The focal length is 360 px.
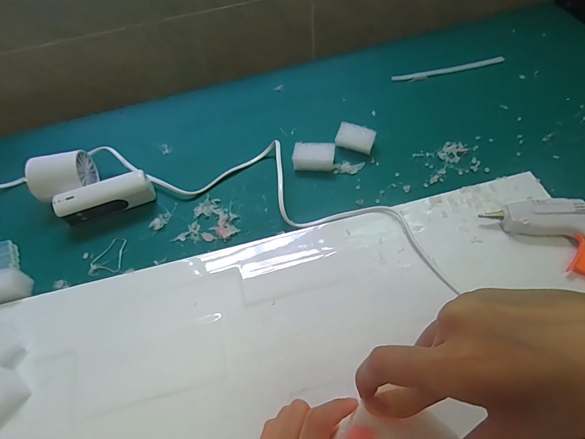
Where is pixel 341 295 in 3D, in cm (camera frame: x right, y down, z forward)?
(4.8, 7.3, 34.2)

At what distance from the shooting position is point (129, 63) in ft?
2.04

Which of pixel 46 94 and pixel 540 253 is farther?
pixel 46 94

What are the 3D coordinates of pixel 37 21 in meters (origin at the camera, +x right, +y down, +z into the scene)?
(-0.376, -0.293, 0.548)

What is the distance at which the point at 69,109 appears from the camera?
0.65 metres

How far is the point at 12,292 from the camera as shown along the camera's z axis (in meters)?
0.36

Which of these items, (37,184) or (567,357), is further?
(37,184)

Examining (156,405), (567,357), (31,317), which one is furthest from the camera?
(31,317)

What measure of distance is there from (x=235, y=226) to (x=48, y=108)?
459 mm

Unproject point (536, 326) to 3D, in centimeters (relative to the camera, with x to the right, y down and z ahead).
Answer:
(9.1, 4.0, 13.0)

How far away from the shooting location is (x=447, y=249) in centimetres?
35.9

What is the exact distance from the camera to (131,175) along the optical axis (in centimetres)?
40.8

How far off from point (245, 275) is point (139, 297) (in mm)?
106

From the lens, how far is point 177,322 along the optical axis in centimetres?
34.4

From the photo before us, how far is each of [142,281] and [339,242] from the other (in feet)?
0.67

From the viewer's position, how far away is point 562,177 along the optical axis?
0.41 m

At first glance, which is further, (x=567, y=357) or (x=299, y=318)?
(x=299, y=318)

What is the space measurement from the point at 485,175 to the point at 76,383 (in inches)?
18.38

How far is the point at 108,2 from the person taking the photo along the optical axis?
54.5 centimetres

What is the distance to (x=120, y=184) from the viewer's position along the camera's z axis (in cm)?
40.3

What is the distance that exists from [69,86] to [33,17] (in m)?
0.10

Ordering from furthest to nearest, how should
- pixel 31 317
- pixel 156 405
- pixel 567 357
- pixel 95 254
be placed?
pixel 95 254 → pixel 31 317 → pixel 156 405 → pixel 567 357

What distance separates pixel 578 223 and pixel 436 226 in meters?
0.13
